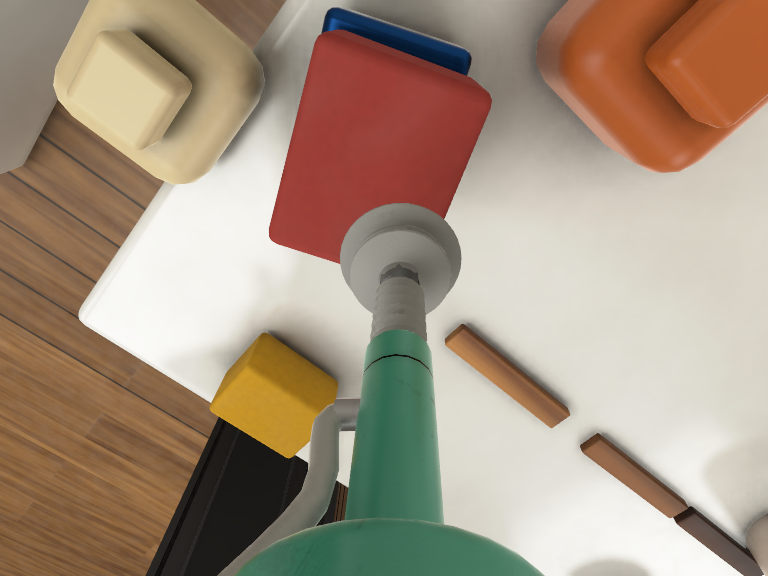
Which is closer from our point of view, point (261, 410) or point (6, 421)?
point (261, 410)

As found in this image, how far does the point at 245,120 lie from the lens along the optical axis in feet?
1.044

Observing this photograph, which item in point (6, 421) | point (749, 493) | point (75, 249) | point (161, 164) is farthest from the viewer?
point (6, 421)

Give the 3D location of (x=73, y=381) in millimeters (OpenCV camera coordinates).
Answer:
(-952, 287, 1573)

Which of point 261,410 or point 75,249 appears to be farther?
point 75,249

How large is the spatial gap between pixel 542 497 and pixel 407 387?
1.483ft

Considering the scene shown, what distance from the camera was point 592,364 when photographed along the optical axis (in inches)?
16.68

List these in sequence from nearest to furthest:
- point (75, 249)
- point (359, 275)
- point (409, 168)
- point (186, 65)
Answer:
point (359, 275) → point (409, 168) → point (186, 65) → point (75, 249)

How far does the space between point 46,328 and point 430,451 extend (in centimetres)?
170.1

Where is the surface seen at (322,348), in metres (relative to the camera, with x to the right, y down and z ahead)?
(-0.051, 0.050, 0.425)

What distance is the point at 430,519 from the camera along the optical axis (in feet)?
0.281

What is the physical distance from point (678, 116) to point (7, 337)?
1.784 metres

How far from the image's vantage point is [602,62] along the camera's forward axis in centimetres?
23.8

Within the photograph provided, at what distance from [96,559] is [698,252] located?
92.55 inches

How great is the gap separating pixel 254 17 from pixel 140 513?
1690mm

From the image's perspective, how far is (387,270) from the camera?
17.1 centimetres

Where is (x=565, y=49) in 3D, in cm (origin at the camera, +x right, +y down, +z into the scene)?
(8.8, -11.5, 24.8)

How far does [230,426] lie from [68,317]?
2.473 feet

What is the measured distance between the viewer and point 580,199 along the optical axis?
35.9 cm

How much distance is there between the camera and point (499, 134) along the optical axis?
340 millimetres

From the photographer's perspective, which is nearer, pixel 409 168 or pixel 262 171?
pixel 409 168

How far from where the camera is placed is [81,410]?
162.7 centimetres

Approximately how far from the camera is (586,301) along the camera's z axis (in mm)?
396
